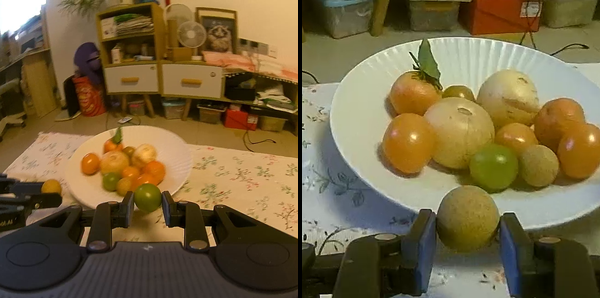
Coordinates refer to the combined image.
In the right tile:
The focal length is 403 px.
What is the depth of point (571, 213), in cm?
21.2
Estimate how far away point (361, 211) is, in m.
0.24
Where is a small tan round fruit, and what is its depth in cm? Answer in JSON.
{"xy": [467, 218], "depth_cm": 14.5}
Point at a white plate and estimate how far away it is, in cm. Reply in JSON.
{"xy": [371, 94], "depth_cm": 29.4}
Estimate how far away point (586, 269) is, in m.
0.09
